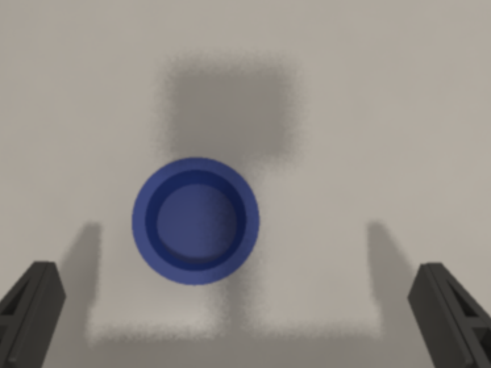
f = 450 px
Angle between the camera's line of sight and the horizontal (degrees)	79
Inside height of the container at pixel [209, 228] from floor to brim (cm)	1.7
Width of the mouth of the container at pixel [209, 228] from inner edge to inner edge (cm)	3.6
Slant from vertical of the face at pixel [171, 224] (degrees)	90
